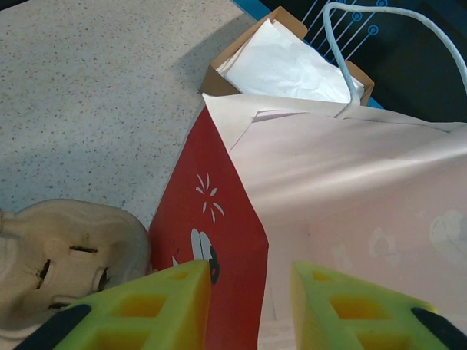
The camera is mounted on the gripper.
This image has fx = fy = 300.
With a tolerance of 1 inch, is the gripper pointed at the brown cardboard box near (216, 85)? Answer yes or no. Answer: no
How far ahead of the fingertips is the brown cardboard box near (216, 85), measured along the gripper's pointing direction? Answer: 13.2 inches
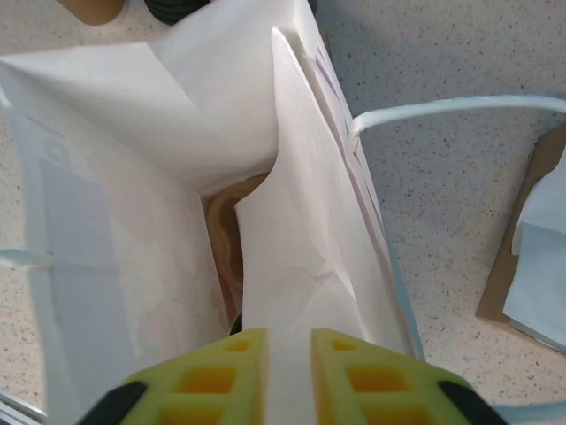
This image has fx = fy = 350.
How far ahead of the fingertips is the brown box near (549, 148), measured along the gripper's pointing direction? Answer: 10.1 inches
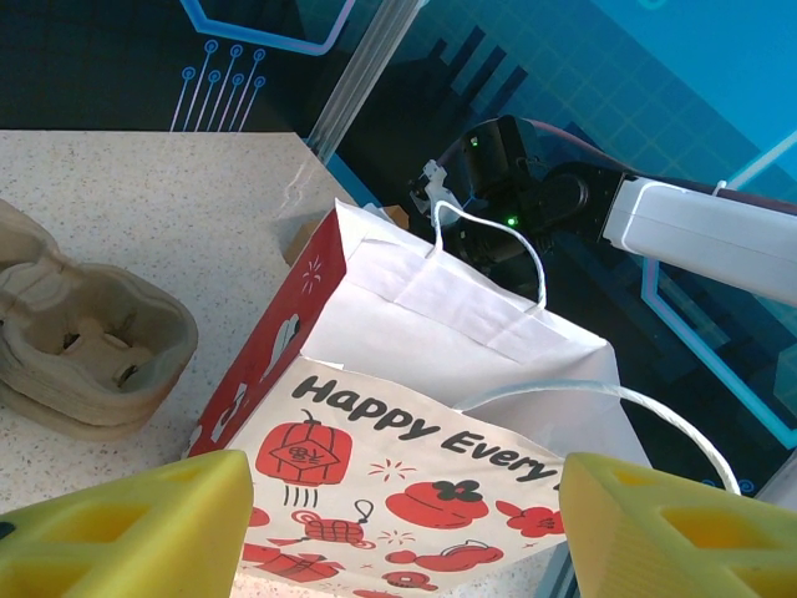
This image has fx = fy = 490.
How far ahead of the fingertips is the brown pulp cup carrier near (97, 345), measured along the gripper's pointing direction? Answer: 9.0 inches
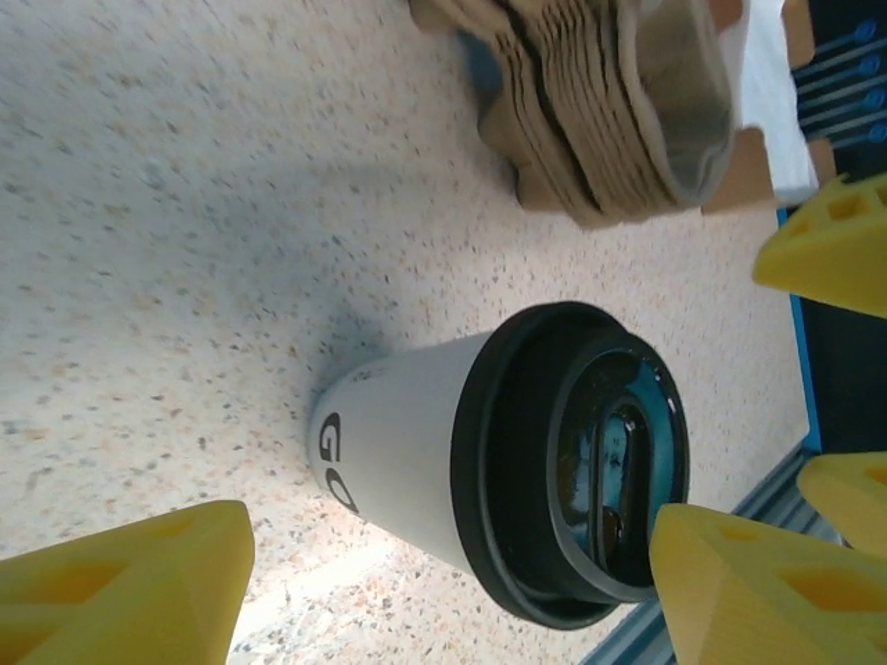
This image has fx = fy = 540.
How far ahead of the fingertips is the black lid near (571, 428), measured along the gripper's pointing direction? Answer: 1.5 inches
